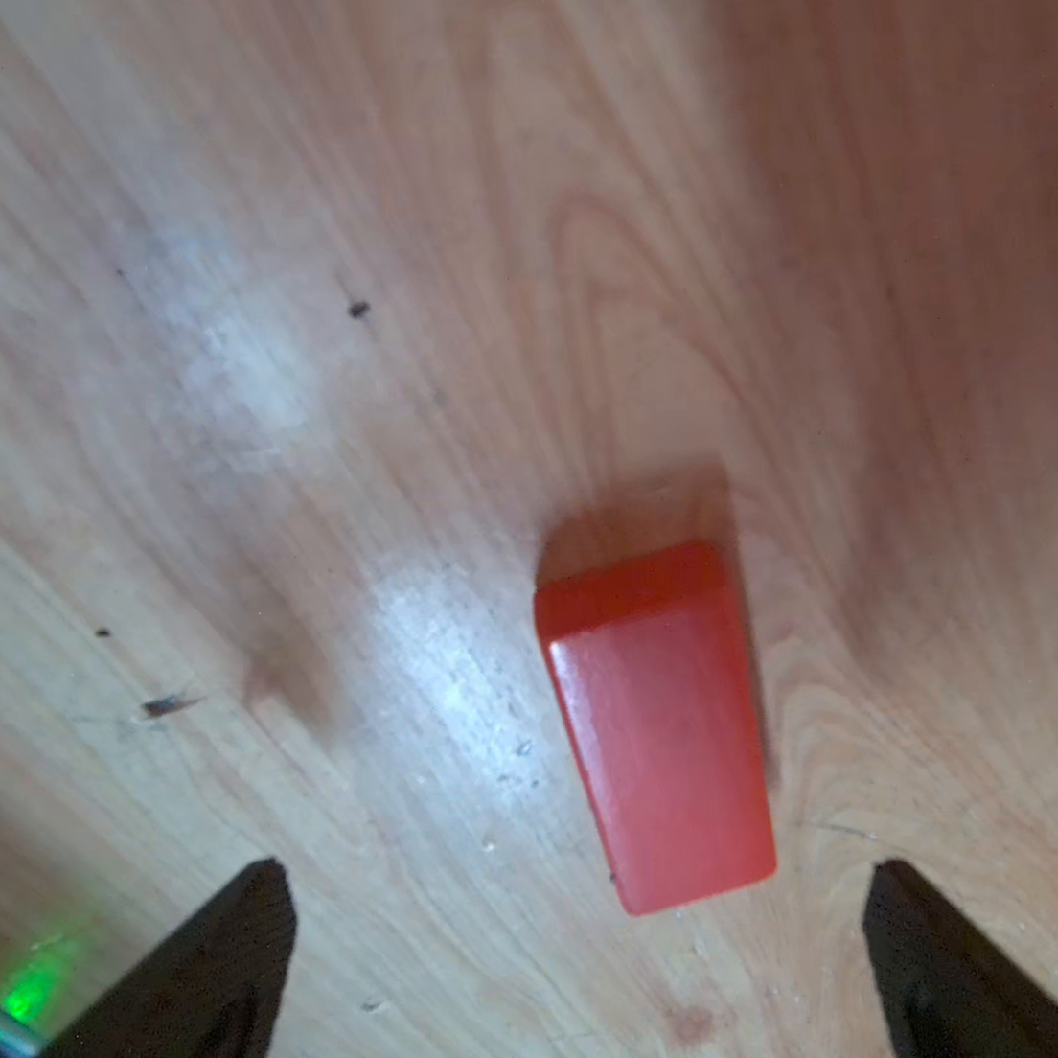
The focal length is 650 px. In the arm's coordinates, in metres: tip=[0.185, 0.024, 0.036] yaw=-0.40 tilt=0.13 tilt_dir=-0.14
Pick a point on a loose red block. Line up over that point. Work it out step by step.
Loose red block: at (660, 728)
Where the gripper would land: (557, 766)
Error right in the picture: about 0.014 m
Error up in the picture: about 0.018 m
Picture right, in the arm's axes = (cos(yaw), sin(yaw)) = (cos(-0.40), sin(-0.40)) = (0.921, -0.389)
Picture up, in the arm's axes = (-sin(yaw), cos(yaw)) = (0.389, 0.921)
Move = error right * picture right + error up * picture up = 0.014 * (0.921, -0.389) + 0.018 * (0.389, 0.921) = (0.020, 0.011) m
New position = tip + move = (0.185, 0.024) + (0.020, 0.011) = (0.205, 0.035) m
Distance to move = sqrt(0.020^2 + 0.011^2) = 0.023 m
Lined up already (within 0.02 m)? 0.023 >= 0.02, so no
